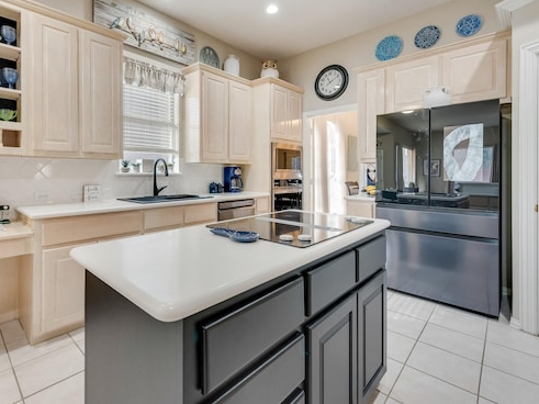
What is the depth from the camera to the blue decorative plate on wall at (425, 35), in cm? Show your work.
Edges: (414, 37), (440, 37)
True size parallel to the image plane ≈ 30.9 cm
Size in the image = 440 − 414 = 26 px
Focal length ≈ 290 px
Depth = focal length × true size / size in the image = 290 × 30.9 / 26 = 344.7 cm
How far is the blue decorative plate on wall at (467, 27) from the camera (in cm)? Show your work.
Edges: (455, 25), (482, 25)
True size parallel to the image plane ≈ 29.2 cm
Size in the image = 482 − 455 = 27 px
Depth = focal length × true size / size in the image = 290 × 29.2 / 27 = 313.6 cm
